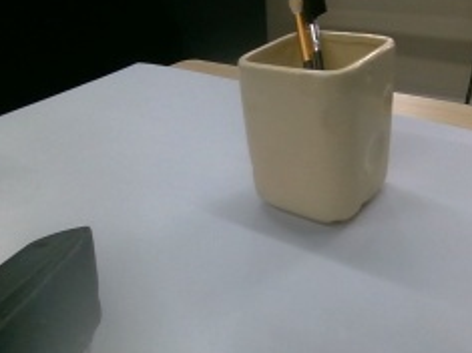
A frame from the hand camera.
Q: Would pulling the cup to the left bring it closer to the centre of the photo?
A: Yes.
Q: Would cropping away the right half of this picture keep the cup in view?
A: No.
